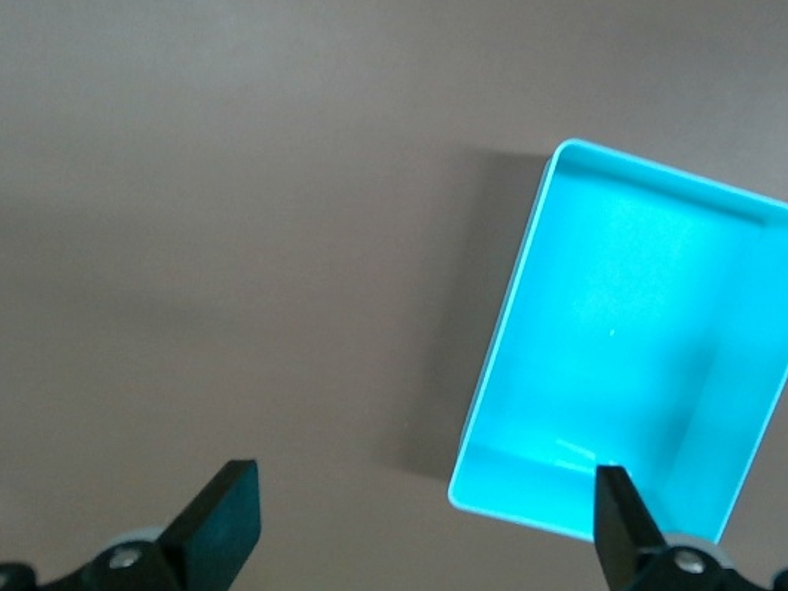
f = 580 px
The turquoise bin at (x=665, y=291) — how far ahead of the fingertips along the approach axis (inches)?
15.4 in.
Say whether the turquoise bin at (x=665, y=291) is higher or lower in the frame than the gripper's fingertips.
Higher.
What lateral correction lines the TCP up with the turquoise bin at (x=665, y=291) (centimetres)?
Right by 20.4 cm.
